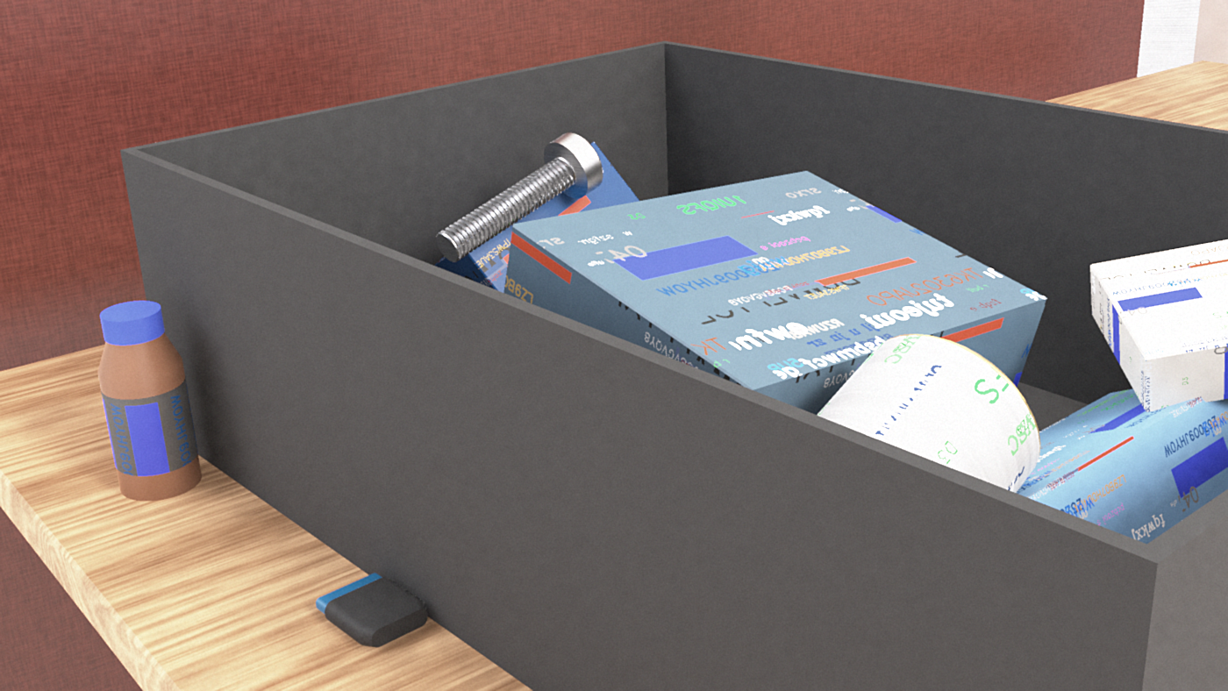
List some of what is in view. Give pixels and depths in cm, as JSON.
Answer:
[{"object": "plug", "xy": [374, 610], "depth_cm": 62.0}]

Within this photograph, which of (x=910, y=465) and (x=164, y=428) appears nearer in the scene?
(x=910, y=465)

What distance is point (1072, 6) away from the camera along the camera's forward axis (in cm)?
166.3

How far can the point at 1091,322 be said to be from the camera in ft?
2.588

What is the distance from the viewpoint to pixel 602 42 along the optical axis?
1.264 meters

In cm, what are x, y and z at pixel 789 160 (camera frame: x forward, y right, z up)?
(92.9, 11.6, 12.2)

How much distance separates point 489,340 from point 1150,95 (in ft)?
3.968

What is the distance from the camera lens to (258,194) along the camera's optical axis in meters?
0.812

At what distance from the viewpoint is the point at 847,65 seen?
146.2 centimetres

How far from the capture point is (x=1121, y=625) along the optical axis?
347 mm

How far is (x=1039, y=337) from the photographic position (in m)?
0.818

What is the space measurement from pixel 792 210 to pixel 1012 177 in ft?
0.595

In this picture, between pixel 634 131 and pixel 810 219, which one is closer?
pixel 810 219

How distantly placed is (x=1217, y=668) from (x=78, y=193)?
86.6cm

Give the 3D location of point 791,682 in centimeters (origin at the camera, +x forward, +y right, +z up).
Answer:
(45.1, 5.7, -10.8)

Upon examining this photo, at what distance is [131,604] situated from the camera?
0.653 metres

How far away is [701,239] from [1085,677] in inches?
12.61

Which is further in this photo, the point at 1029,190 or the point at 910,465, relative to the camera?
the point at 1029,190
